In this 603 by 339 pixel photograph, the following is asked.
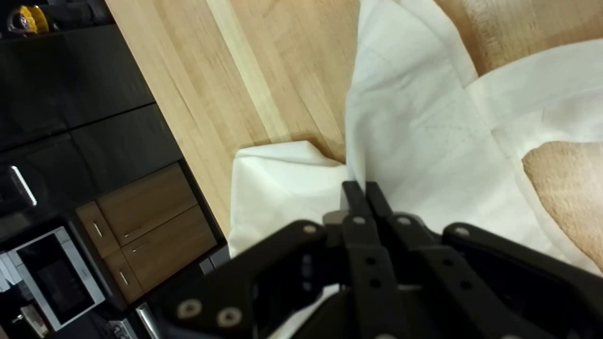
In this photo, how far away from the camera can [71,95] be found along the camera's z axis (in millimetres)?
1907

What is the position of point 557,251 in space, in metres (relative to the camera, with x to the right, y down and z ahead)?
(0.140, 0.045, 0.189)

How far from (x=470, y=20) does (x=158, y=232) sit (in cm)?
249.0

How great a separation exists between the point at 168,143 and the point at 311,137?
217.1 centimetres

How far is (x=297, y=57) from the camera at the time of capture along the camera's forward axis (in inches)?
9.99

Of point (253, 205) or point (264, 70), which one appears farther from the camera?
point (253, 205)

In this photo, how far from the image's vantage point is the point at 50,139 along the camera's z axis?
72.63 inches

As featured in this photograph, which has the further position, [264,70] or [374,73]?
[264,70]

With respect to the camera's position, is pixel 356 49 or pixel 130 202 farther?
pixel 130 202

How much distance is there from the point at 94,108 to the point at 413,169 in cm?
219.4

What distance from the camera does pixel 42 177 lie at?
1831 mm

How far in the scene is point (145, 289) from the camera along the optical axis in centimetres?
225.9

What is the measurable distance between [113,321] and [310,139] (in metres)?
2.376

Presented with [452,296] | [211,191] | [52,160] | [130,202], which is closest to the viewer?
[452,296]

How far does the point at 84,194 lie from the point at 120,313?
2.580ft

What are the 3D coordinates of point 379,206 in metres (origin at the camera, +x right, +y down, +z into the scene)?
(0.032, 0.015, 0.140)

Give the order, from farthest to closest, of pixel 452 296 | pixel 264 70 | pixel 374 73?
1. pixel 264 70
2. pixel 374 73
3. pixel 452 296

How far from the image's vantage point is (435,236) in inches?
4.90

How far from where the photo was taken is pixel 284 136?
300mm

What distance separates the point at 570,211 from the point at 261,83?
0.226 metres

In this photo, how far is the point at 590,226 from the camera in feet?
0.570

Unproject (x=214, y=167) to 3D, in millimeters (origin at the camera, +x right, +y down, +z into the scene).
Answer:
(-102, -2, 403)

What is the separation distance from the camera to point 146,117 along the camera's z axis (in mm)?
2168
